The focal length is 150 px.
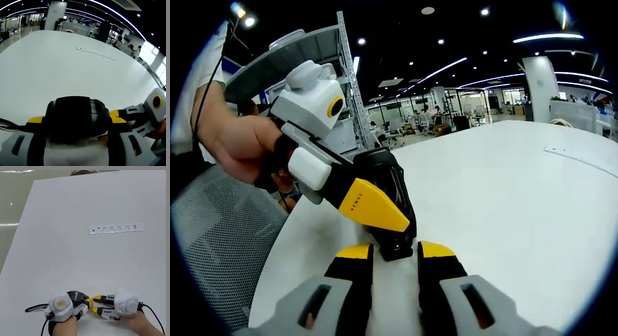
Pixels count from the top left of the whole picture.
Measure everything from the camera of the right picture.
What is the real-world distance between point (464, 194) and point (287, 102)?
23.4cm

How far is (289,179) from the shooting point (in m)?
0.132

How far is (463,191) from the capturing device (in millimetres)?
187

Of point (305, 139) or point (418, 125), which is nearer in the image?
point (305, 139)

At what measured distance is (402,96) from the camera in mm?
5175

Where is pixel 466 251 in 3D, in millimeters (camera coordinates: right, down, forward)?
(59, 66, 102)

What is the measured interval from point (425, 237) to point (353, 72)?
3.476 feet

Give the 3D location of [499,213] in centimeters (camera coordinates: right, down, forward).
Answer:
(11.2, 4.3, 12.6)

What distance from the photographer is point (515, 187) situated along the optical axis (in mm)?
152

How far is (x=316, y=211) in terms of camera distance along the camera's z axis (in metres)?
0.240

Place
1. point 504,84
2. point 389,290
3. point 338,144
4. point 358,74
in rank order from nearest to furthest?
point 389,290
point 338,144
point 358,74
point 504,84

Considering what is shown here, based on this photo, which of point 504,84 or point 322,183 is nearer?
point 322,183

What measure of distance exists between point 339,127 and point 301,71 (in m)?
1.059

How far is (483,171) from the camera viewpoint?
0.221 m

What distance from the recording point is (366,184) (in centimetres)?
9.5

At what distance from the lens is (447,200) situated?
18.1 centimetres

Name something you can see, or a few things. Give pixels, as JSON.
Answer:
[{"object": "grey mesh chair", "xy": [212, 232]}]

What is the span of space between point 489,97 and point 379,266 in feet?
21.492
